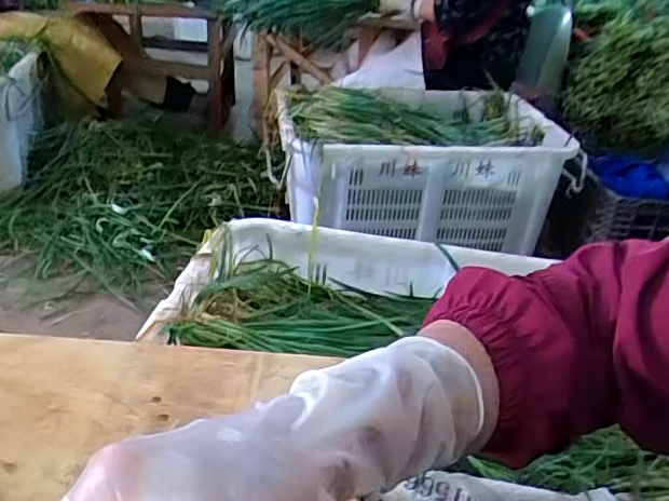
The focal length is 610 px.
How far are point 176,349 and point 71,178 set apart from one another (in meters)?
1.287

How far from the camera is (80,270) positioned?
4.598 ft

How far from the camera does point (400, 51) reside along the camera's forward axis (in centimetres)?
149.8

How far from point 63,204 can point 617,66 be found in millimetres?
1403

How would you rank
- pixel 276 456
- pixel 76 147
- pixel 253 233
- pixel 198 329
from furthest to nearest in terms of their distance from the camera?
1. pixel 76 147
2. pixel 253 233
3. pixel 198 329
4. pixel 276 456

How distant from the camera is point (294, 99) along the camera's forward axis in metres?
1.431

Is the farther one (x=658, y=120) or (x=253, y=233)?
(x=658, y=120)

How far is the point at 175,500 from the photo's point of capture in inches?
7.15

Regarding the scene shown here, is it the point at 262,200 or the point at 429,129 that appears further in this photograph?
the point at 262,200

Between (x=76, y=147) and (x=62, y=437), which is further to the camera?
(x=76, y=147)

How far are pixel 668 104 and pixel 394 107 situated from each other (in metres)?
0.656

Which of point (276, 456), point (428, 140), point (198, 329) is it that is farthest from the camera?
point (428, 140)

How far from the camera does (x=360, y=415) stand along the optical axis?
0.703ft

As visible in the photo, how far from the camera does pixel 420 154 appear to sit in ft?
4.015

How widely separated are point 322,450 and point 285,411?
0.018 metres

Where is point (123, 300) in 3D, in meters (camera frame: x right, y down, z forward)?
(-0.473, 0.112, 1.360)

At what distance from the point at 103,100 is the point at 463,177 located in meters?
1.376

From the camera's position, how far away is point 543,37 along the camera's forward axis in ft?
5.360

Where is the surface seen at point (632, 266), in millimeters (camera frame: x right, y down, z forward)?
(141, 7, 286)

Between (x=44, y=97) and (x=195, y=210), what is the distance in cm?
54.2

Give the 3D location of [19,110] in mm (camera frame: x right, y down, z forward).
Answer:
(-782, -348, 1510)

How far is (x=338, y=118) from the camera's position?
53.08 inches

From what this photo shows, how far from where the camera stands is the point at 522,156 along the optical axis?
4.054 feet
